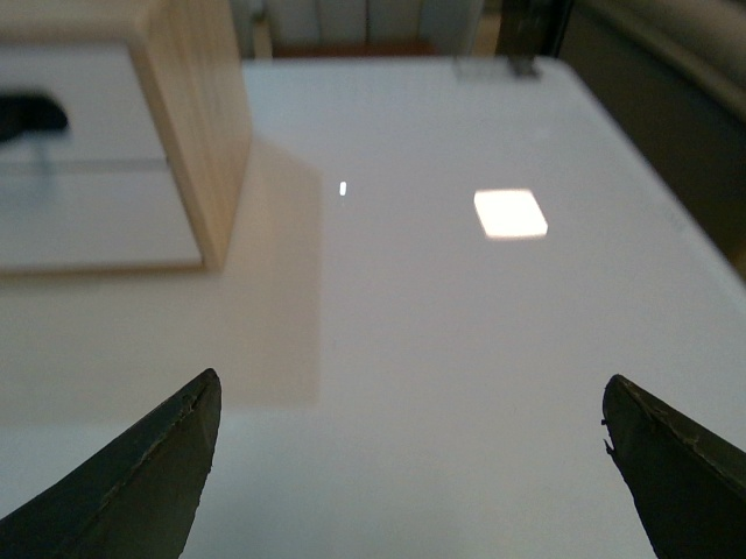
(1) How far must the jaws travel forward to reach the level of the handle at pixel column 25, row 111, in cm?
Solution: 23.3
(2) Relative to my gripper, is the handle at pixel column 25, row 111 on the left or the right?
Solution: left
